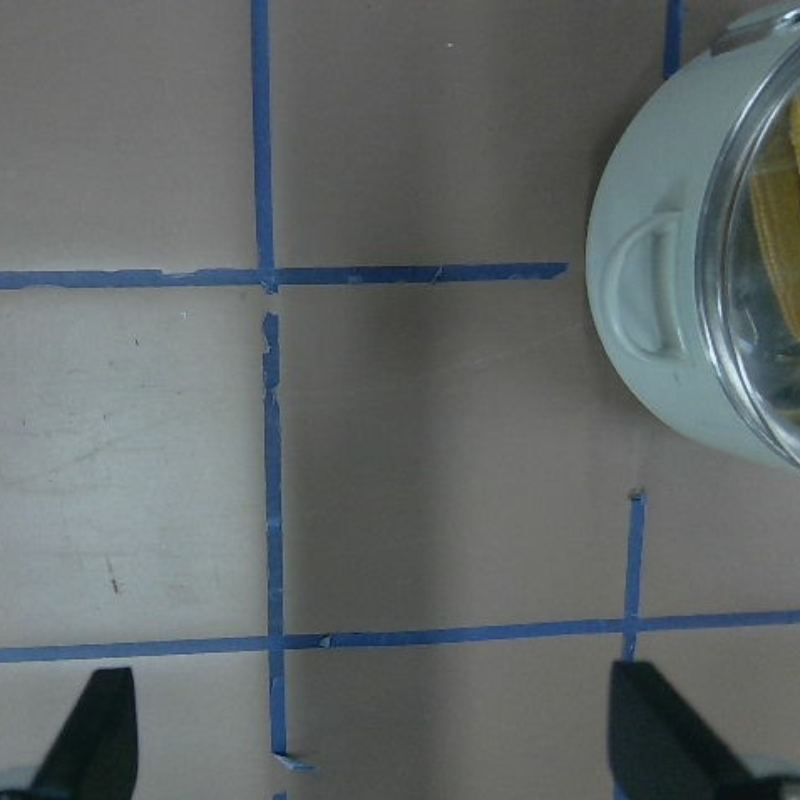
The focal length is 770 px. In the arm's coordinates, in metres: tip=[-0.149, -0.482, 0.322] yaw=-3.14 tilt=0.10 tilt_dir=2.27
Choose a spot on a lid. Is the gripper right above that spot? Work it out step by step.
Lid: pixel (767, 233)
Where the gripper would land: (292, 402)
Offset right in the image ≈ 0.277 m
Offset up in the image ≈ 0.100 m
Image right, in the arm's axes = (cos(yaw), sin(yaw)) = (cos(-3.14), sin(-3.14)) = (-1.000, -0.002)
Image up, in the arm's axes = (-sin(yaw), cos(yaw)) = (0.002, -1.000)
Move = offset right * image right + offset up * image up = 0.277 * (-1.000, -0.002) + 0.100 * (0.002, -1.000) = (-0.277, -0.101) m
Goal = tip + move = (-0.149, -0.482) + (-0.277, -0.101) = (-0.426, -0.583) m
Distance to move = sqrt((-0.277)^2 + (-0.101)^2) = 0.295 m
Lined up (within 0.02 m)? 0.295 >= 0.02, so no
